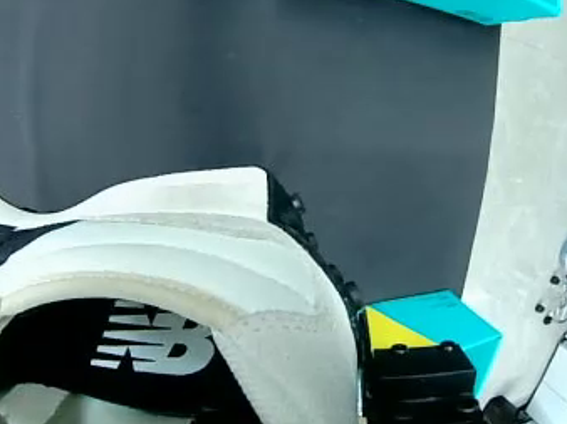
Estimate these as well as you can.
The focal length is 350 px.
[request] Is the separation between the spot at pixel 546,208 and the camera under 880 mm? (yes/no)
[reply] no
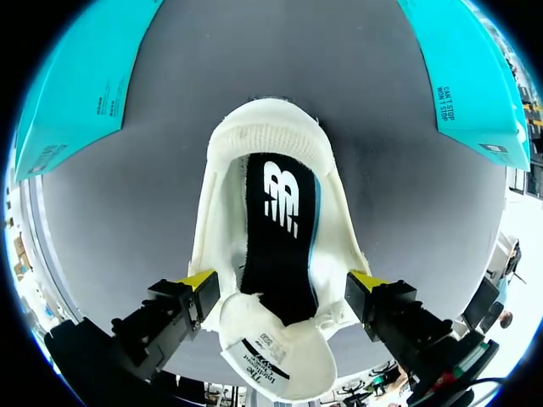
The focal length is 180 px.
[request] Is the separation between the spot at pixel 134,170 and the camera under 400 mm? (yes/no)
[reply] yes
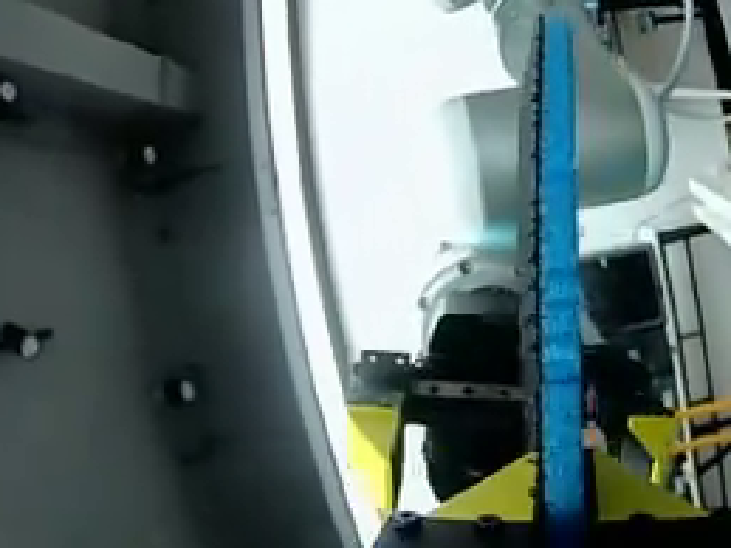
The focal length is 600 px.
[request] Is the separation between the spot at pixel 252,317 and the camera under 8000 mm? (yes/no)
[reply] yes
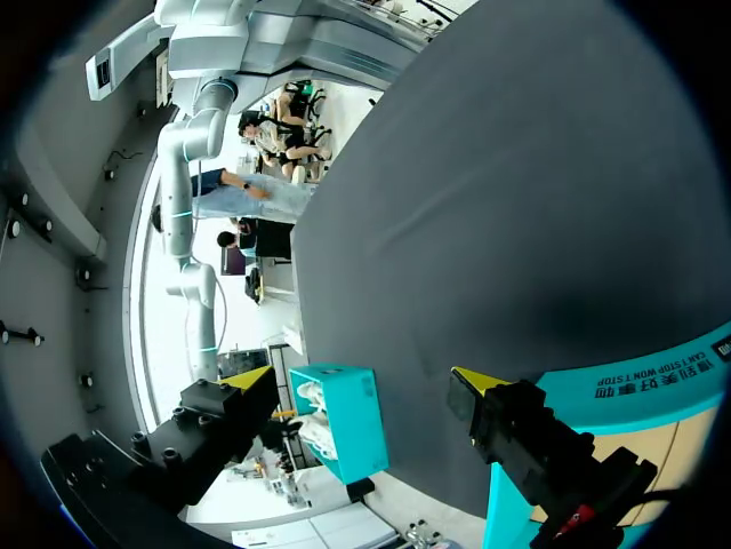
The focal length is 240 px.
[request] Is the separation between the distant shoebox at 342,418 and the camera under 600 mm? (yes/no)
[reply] yes
